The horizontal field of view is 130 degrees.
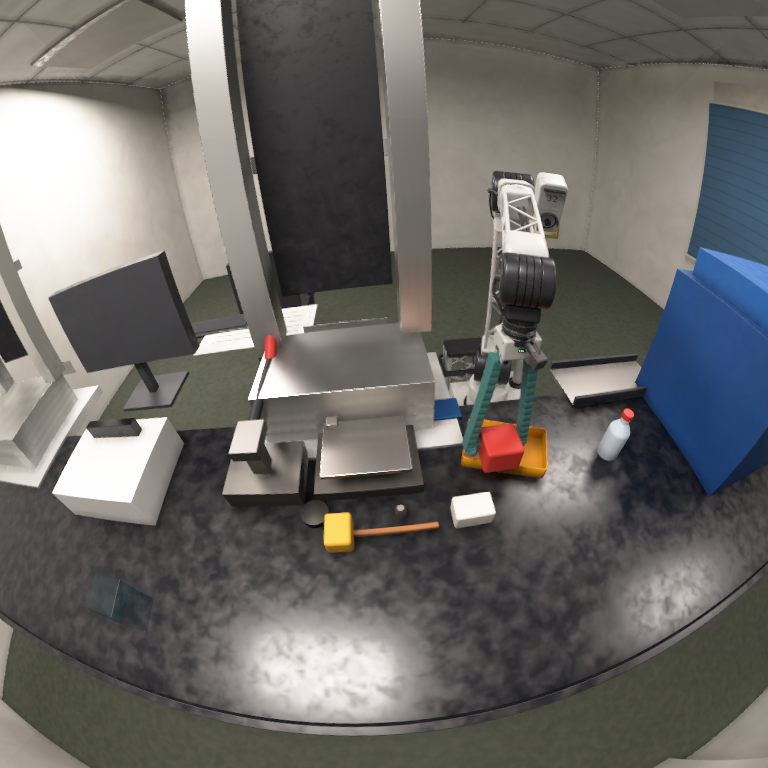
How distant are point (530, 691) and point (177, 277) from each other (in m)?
5.198

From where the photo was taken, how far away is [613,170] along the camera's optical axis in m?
3.497

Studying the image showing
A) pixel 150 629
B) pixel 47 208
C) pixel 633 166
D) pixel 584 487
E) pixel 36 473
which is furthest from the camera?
pixel 633 166

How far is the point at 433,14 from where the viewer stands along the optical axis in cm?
198.0

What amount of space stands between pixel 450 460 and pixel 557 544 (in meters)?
0.347

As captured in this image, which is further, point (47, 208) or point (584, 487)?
point (47, 208)

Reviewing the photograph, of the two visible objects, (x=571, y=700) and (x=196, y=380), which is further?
(x=196, y=380)

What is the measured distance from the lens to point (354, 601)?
0.590m

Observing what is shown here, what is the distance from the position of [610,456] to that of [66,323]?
73.14 inches

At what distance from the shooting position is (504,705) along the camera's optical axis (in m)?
0.379

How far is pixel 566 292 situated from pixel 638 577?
12.352 ft

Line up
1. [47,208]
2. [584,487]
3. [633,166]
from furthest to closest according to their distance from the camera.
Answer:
[633,166] → [47,208] → [584,487]

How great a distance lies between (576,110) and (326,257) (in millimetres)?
5369

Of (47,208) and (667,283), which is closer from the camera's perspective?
(47,208)

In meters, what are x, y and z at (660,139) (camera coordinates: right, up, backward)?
(3.412, 3.017, -2.391)

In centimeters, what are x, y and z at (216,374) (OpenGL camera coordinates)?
(-148.7, 8.4, -276.3)

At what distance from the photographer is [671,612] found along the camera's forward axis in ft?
1.431

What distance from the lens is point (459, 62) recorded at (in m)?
2.981

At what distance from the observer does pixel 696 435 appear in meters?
0.691

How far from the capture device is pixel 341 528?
673 millimetres

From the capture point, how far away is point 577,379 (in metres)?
1.025

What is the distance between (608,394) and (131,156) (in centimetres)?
489.0

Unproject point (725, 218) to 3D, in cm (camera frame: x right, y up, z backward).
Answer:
(347.9, 168.6, -188.1)
